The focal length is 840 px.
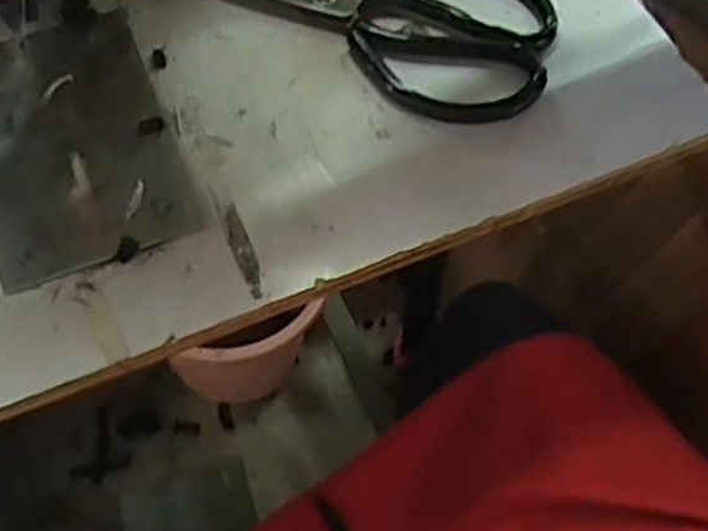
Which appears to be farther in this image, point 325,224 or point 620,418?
point 620,418

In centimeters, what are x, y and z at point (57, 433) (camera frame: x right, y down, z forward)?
(-35.4, 20.0, 99.5)

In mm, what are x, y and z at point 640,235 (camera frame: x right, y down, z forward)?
(191, -20, 569)

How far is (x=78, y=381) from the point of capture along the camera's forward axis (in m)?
0.345

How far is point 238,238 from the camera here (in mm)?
375

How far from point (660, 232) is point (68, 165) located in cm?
36.9

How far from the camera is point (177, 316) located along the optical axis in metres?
0.356

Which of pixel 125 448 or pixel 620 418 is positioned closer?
pixel 620 418

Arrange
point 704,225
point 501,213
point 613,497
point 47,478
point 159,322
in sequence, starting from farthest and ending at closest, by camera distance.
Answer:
point 47,478
point 704,225
point 613,497
point 501,213
point 159,322

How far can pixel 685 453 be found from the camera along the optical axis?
49.1 cm

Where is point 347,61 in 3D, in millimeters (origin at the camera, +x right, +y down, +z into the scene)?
(-3, -102, 423)

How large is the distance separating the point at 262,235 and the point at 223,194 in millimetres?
28

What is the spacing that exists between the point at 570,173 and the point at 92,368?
0.233 metres

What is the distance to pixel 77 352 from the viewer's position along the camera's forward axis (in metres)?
0.348

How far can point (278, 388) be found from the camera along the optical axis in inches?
40.98

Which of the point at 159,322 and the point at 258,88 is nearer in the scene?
the point at 159,322

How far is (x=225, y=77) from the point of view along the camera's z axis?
41.8 centimetres

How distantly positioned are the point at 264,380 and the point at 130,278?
689 millimetres

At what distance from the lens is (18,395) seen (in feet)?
1.106

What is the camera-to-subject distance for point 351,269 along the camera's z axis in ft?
1.221

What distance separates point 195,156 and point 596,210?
32.2 centimetres

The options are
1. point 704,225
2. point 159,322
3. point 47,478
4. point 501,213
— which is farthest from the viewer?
point 47,478

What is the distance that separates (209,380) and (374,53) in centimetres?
67.1
